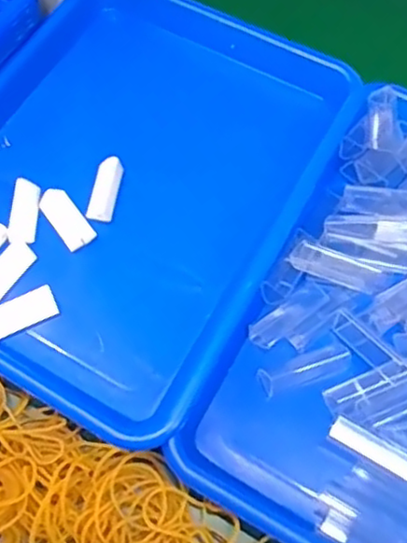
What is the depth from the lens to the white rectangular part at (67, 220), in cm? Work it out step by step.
Edge pixels: (45, 191), (85, 245)
Real span parallel to the image plane ≈ 4.7 cm
Span in the image = sqrt((85 - 45)^2 + (245 - 191)^2) = 67 px
Focal length ≈ 640 px
Depth = focal length * real span / span in the image = 640 * 4.7 / 67 = 44.9 cm
